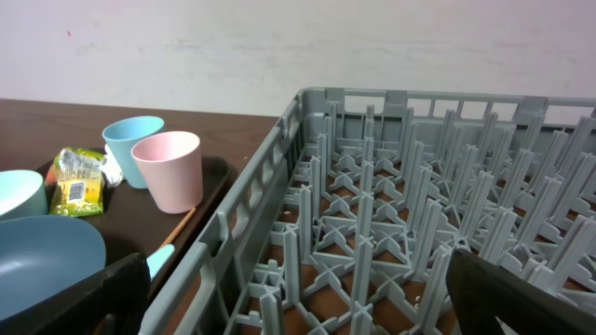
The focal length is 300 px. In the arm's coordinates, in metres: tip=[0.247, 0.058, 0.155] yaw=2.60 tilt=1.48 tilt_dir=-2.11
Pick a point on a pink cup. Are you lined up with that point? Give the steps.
Pink cup: at (164, 173)
Spot straight below the gripper: below the picture
Offset right in the picture ≈ -0.150 m
Offset up in the picture ≈ 0.219 m
Picture right, in the arm's axes = (cos(yaw), sin(yaw)) = (cos(2.60), sin(2.60)) = (-0.857, 0.516)
Picture up, in the arm's axes = (-sin(yaw), cos(yaw)) = (-0.516, -0.857)
Move = offset right * picture right + offset up * picture up = -0.150 * (-0.857, 0.516) + 0.219 * (-0.516, -0.857) = (0.016, -0.265) m
New position = tip + move = (0.247, 0.058) + (0.016, -0.265) = (0.263, -0.207) m
Length of the move = sqrt(0.016^2 + (-0.265)^2) = 0.265 m
Lined up (within 0.02 m)? 0.265 >= 0.02, so no
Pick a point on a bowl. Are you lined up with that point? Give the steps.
Bowl: at (52, 247)
Spot straight below the gripper: below the picture
Offset right in the picture ≈ -0.251 m
Offset up in the picture ≈ 0.154 m
Picture right, in the arm's axes = (cos(yaw), sin(yaw)) = (cos(2.60), sin(2.60)) = (-0.857, 0.516)
Picture up, in the arm's axes = (-sin(yaw), cos(yaw)) = (-0.516, -0.857)
Move = offset right * picture right + offset up * picture up = -0.251 * (-0.857, 0.516) + 0.154 * (-0.516, -0.857) = (0.136, -0.261) m
New position = tip + move = (0.247, 0.058) + (0.136, -0.261) = (0.383, -0.203) m
Length of the move = sqrt(0.136^2 + (-0.261)^2) = 0.294 m
Lined up (within 0.02 m)? 0.294 >= 0.02, so no
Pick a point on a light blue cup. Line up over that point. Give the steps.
Light blue cup: at (131, 129)
Spot straight below the gripper: below the picture
Offset right in the picture ≈ -0.235 m
Offset up in the picture ≈ 0.324 m
Picture right, in the arm's axes = (cos(yaw), sin(yaw)) = (cos(2.60), sin(2.60)) = (-0.857, 0.516)
Picture up, in the arm's axes = (-sin(yaw), cos(yaw)) = (-0.516, -0.857)
Move = offset right * picture right + offset up * picture up = -0.235 * (-0.857, 0.516) + 0.324 * (-0.516, -0.857) = (0.034, -0.399) m
New position = tip + move = (0.247, 0.058) + (0.034, -0.399) = (0.281, -0.341) m
Length of the move = sqrt(0.034^2 + (-0.399)^2) = 0.400 m
Lined up before moving (within 0.02 m)? 0.400 >= 0.02, so no
